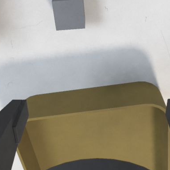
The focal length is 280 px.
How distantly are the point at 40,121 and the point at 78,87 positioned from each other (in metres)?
0.053

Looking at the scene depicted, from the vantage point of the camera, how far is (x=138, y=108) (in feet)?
0.879

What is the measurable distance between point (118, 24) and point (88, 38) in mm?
27

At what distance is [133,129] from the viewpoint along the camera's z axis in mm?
282

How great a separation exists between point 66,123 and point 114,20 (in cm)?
11.3

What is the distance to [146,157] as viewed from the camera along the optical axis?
0.303 metres

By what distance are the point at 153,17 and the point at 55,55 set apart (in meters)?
0.088

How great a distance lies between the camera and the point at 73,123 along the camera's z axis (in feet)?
0.913

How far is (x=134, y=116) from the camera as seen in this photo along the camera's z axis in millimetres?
274

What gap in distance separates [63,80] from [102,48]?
0.048 m

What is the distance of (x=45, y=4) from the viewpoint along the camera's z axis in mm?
220

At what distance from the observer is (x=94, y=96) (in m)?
0.246

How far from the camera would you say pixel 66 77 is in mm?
254

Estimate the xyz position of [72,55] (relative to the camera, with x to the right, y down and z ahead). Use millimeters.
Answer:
(-11, -26, 242)

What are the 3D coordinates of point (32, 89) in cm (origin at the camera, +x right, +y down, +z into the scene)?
(-4.8, 0.4, 26.1)

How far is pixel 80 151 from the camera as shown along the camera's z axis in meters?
0.298

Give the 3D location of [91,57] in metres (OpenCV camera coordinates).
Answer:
(0.006, -0.024, 0.243)
